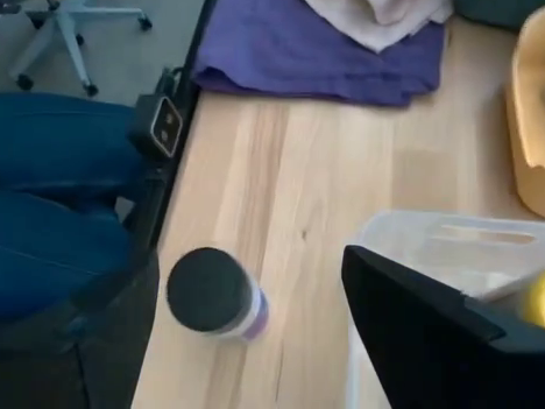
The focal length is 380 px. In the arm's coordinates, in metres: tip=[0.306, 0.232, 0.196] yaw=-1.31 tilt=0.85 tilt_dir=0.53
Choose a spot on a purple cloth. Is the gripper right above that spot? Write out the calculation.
Purple cloth: at (323, 48)
Going straight down, the gripper lands at: (308, 335)
Error right in the image: about 0.043 m
Error up in the image: about 0.265 m
Image right, in the arm's axes = (cos(yaw), sin(yaw)) = (cos(-1.31), sin(-1.31)) = (0.258, -0.966)
Image up, in the arm's axes = (-sin(yaw), cos(yaw)) = (0.966, 0.258)
Move = error right * image right + error up * image up = 0.043 * (0.258, -0.966) + 0.265 * (0.966, 0.258) = (0.267, 0.027) m
Target = tip + move = (0.306, 0.232) + (0.267, 0.027) = (0.573, 0.259) m
Length of the move = sqrt(0.267^2 + 0.027^2) = 0.268 m
Lined up (within 0.02 m)? 0.268 >= 0.02, so no
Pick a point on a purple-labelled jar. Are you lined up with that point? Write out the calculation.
Purple-labelled jar: at (212, 294)
Going straight down, the gripper lands at: (308, 335)
Error right in the image: about -0.040 m
Error up in the image: about 0.011 m
Image right, in the arm's axes = (cos(yaw), sin(yaw)) = (cos(-1.31), sin(-1.31)) = (0.258, -0.966)
Image up, in the arm's axes = (-sin(yaw), cos(yaw)) = (0.966, 0.258)
Move = error right * image right + error up * image up = -0.040 * (0.258, -0.966) + 0.011 * (0.966, 0.258) = (0.000, 0.041) m
Target = tip + move = (0.306, 0.232) + (0.000, 0.041) = (0.306, 0.273) m
Length of the move = sqrt(0.000^2 + 0.041^2) = 0.041 m
Lined up (within 0.02 m)? 0.041 >= 0.02, so no
